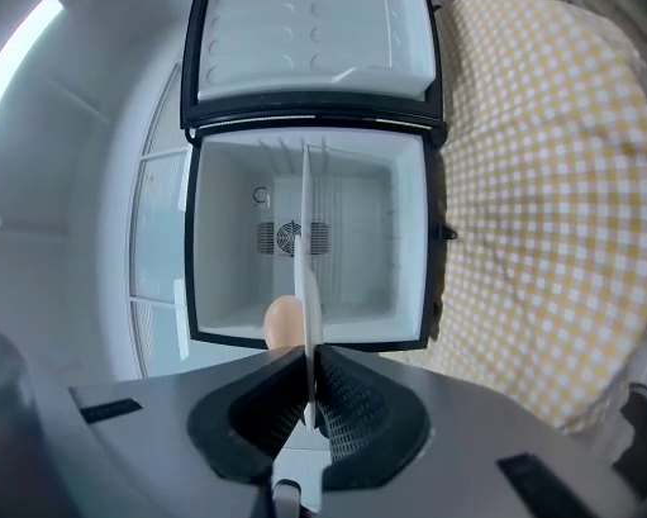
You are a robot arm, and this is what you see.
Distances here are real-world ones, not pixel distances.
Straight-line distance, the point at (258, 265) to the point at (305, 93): 42 centimeters.
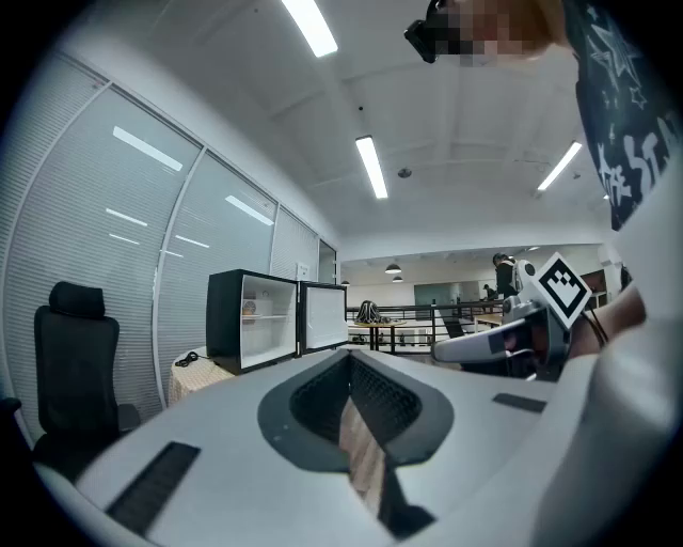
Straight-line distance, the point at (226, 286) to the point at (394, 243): 337 centimeters.
